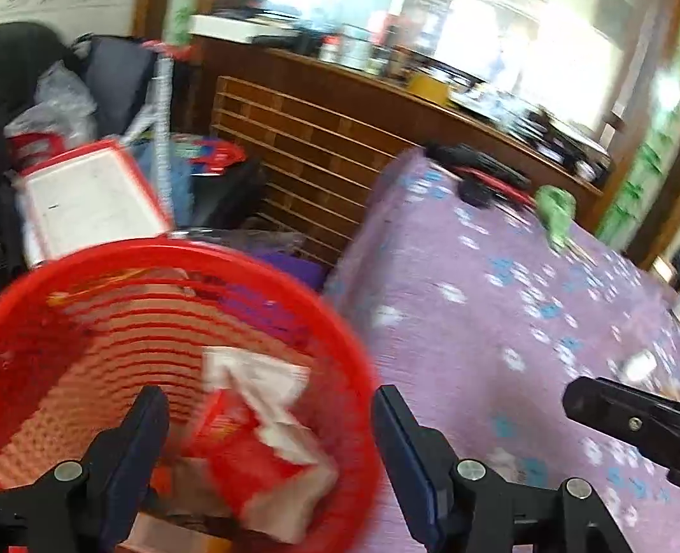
- Depth estimate for the point at column 151, row 201, please. I need it in metres. Use a full sentence.
- The point at column 151, row 201 has a depth from the camera of 0.629 m.
- Let me know the depth of the point at column 271, row 6. I need it in metres. Use a full sentence.
- The estimated depth of the point at column 271, row 6 from the camera is 1.008 m.
- Which one is more distant from the lens: the point at column 526, row 406 or the point at column 386, row 398? Use a full sentence.
- Seen from the camera, of the point at column 526, row 406 and the point at column 386, row 398 the further one is the point at column 526, row 406.
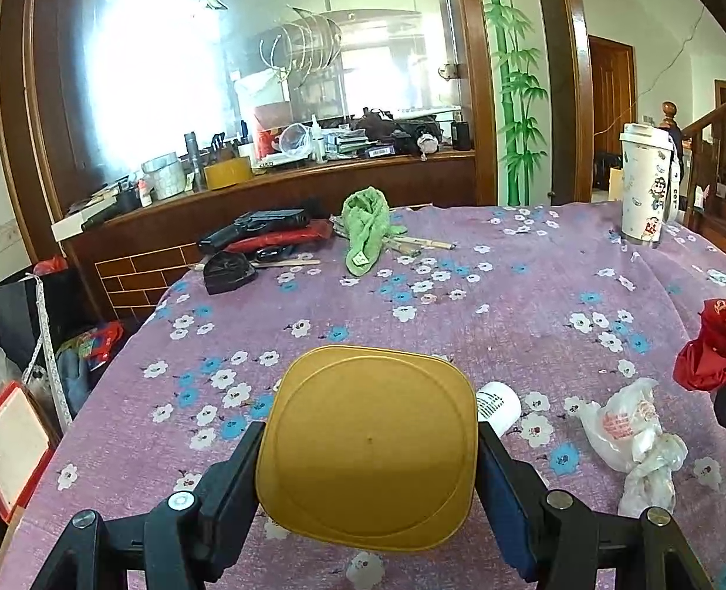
- Depth estimate for the point at column 78, row 469, please. I need it in metres. Use a full sentence.
- The point at column 78, row 469 has a depth from the camera of 0.193 m.
- Let me know the depth of the point at column 634, row 306. I need it in metres. Use a full sentence.
- The estimated depth of the point at column 634, row 306 from the camera is 0.297 m.
- Which one is more distant from the lens: the point at column 185, row 460 or the point at column 476, row 467? Use a full sentence.
- Seen from the camera, of the point at column 185, row 460 and the point at column 476, row 467 the further one is the point at column 185, row 460.
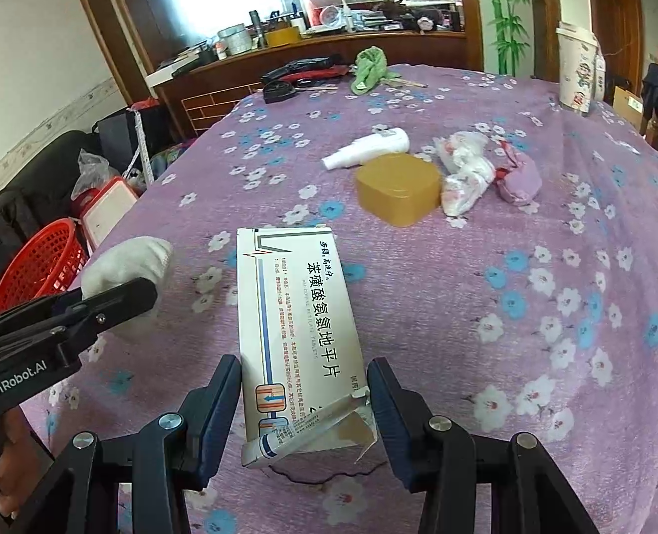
- Depth estimate for the point at column 497, row 303, please. I need it in metres. Use a full sentence.
- The point at column 497, row 303 has a depth from the camera of 0.186 m.
- Let me know the depth of the point at column 323, row 57. I need it in metres. Use a full sentence.
- The estimated depth of the point at column 323, row 57 from the camera is 0.568 m.
- Which one is more distant from the lens: the point at column 323, row 154 or the point at column 330, row 41? Use a full sentence.
- Seen from the camera, of the point at column 323, row 154 and the point at column 330, row 41 the further one is the point at column 330, row 41.
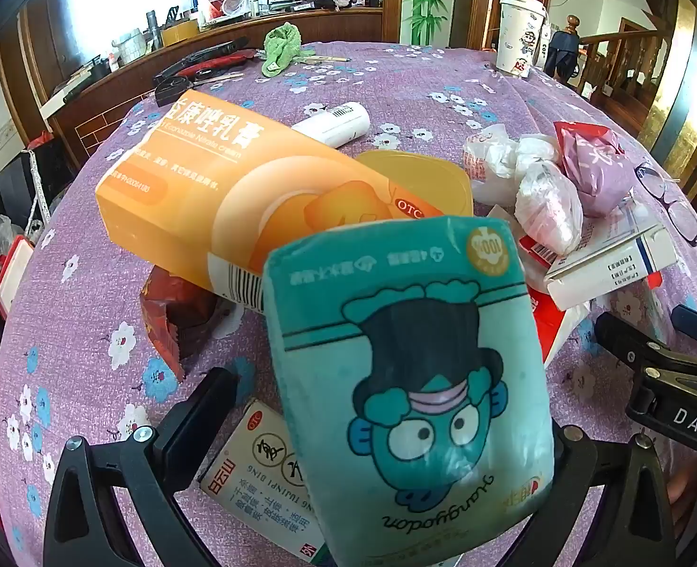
- Depth estimate for the point at column 424, row 448, please. I need it in metres. Use a full sentence.
- The point at column 424, row 448 has a depth from the camera of 0.044 m.
- Let me know the depth of the point at column 317, row 154. I need it in metres. Use a full sentence.
- The estimated depth of the point at column 317, row 154 from the camera is 0.080 m.
- Which one is more distant from the lens: the point at column 361, row 312 or the point at column 291, row 466? Use a full sentence.
- Seen from the camera, of the point at column 361, row 312 and the point at column 291, row 466 the further one is the point at column 291, row 466.
